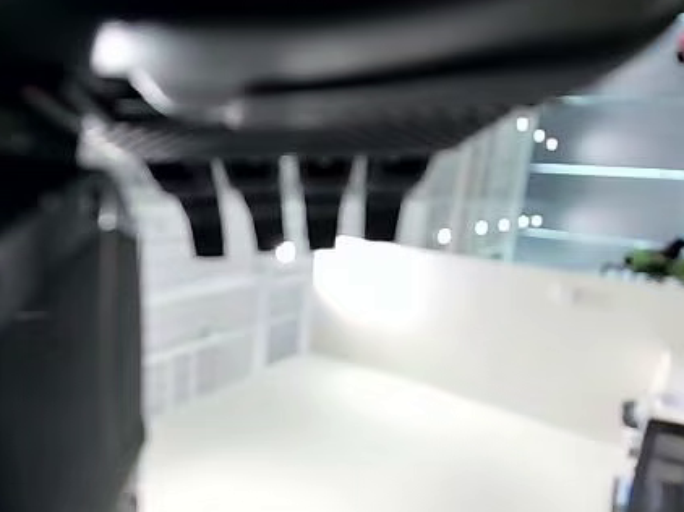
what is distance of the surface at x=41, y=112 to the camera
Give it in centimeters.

6.1 centimeters

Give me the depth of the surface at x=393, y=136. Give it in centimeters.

7.4 centimeters

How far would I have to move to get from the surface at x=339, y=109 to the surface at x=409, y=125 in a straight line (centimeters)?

1.1 centimeters

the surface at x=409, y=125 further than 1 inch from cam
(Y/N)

Y

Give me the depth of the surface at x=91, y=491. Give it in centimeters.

7.3 centimeters

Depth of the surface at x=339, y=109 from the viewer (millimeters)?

65 millimeters

